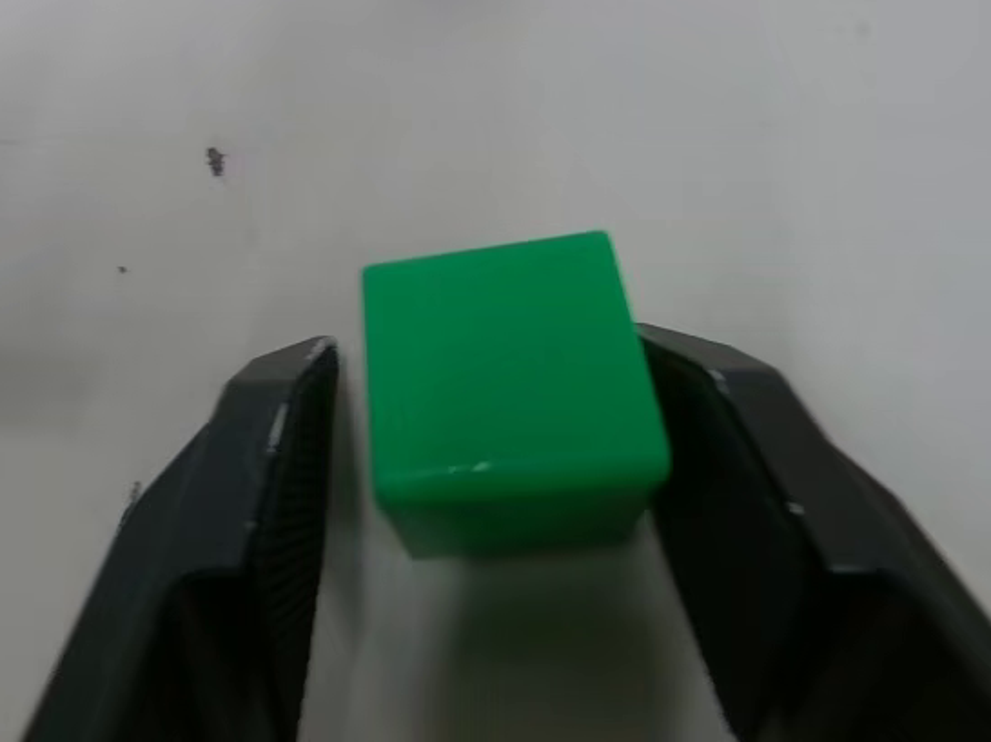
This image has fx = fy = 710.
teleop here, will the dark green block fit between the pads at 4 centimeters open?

yes

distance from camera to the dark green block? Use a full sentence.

Measured from the camera, the dark green block is 7.4 centimeters away.

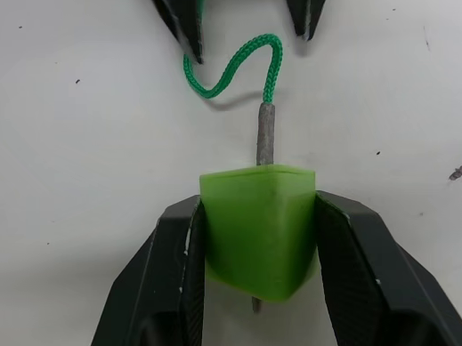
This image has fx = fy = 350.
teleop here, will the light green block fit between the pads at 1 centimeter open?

no

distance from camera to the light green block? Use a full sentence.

Measured from the camera, the light green block is 8.2 centimeters away.

